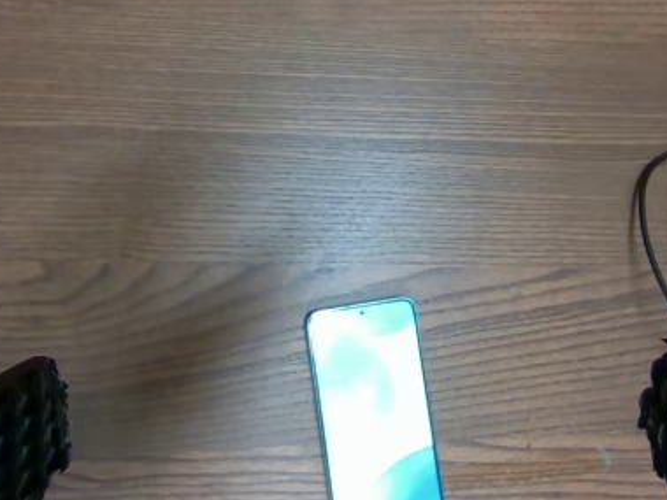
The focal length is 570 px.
To get my fingers lined up with the phone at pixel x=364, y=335, which way and how far do I move sideways?
=> Maybe 1.6 cm right.
Along the gripper's forward direction, how far do the fingertips have left to the phone?
=> 23.2 cm.
